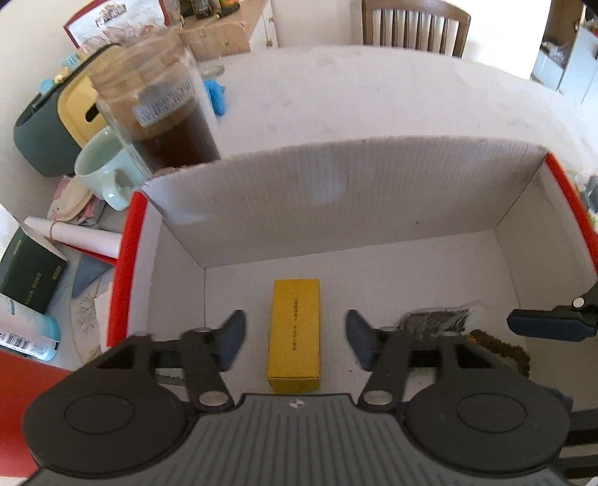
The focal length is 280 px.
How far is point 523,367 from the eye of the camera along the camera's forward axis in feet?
0.511

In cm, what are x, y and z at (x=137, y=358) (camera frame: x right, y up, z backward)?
(-5.0, -3.5, -7.4)

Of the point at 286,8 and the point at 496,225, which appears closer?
the point at 496,225

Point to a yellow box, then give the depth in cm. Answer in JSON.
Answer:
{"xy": [295, 333], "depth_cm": 16.2}

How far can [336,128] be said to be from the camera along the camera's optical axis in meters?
0.305

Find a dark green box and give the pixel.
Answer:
[30,277]

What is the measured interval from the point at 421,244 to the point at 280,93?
28.4 centimetres

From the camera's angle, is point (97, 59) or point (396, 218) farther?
point (396, 218)

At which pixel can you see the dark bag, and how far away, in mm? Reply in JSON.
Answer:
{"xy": [434, 322], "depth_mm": 168}

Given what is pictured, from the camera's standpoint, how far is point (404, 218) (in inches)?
7.76

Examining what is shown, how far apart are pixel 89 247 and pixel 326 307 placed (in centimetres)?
25.2

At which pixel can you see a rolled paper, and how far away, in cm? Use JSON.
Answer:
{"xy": [71, 236], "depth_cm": 25.0}

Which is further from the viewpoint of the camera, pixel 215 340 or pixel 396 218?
pixel 396 218

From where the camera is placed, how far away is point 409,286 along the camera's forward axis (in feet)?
0.682

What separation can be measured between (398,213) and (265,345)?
5.41 inches

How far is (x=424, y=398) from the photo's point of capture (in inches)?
2.22

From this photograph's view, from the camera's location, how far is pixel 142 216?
143 mm

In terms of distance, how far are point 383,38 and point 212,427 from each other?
1207 millimetres

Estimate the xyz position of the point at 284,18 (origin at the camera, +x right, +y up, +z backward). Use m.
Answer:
(-0.046, 0.898, -0.823)

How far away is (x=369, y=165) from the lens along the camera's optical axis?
0.499 ft

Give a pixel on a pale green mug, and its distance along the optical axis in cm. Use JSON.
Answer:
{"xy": [105, 168], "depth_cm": 21.4}

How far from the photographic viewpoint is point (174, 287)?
0.564ft
